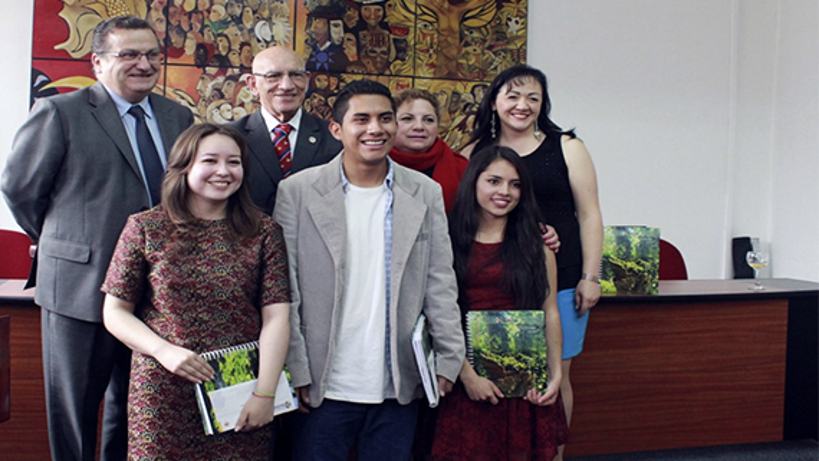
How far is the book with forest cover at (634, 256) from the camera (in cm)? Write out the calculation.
Opposite edges: (630, 225), (630, 295)
Physical span ≈ 29.5 cm
Span in pixels = 295 - 225 = 70 px
Focal length ≈ 670 px
Distance = focal length * physical span / span in pixels = 670 * 29.5 / 70 = 282.4 cm
